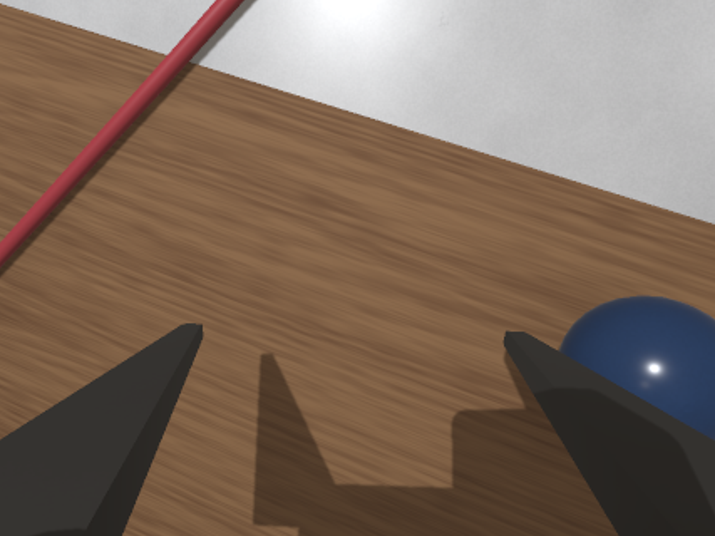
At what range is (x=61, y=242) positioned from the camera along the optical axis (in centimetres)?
16.2

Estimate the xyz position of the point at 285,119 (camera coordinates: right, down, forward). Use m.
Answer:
(-0.023, -0.046, 0.145)

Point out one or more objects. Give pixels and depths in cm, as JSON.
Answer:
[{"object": "ball", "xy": [667, 359], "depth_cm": 10.5}]

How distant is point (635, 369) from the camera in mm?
107

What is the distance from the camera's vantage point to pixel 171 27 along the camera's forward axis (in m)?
0.146

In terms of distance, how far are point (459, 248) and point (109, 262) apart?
4.76 inches

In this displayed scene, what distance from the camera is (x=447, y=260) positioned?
0.145m

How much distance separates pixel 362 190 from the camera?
14.5 centimetres

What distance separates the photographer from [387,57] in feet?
0.456

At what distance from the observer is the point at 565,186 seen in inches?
5.41

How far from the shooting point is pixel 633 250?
0.137 metres

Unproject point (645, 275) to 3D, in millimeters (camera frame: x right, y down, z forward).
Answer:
(81, 2, 138)

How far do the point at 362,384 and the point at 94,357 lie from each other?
10.2cm
